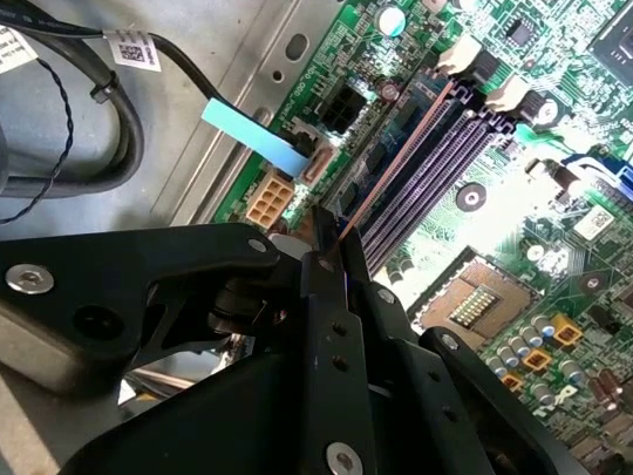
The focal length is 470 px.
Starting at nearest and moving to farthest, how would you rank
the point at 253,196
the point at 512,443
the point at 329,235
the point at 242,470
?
1. the point at 242,470
2. the point at 512,443
3. the point at 329,235
4. the point at 253,196

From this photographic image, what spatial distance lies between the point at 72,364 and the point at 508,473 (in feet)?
0.265

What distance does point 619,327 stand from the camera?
0.206 metres

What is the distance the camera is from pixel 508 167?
0.580 ft

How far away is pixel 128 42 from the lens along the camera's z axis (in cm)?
13.3

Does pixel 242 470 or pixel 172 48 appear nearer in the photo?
pixel 242 470

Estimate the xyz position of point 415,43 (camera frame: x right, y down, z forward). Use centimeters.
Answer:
(3.2, -6.3, 15.4)

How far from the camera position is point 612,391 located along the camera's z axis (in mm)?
226

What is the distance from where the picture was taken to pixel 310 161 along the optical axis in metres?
0.161

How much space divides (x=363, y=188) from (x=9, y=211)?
145 millimetres

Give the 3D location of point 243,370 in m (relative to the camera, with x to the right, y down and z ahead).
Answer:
(-0.013, 0.023, 0.080)

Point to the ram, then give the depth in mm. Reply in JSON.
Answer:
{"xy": [393, 165], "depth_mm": 163}

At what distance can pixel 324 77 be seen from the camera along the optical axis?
0.157m

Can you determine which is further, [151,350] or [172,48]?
[172,48]

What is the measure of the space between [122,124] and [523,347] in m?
0.195

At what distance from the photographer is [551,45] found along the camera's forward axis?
0.514 ft

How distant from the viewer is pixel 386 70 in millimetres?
157
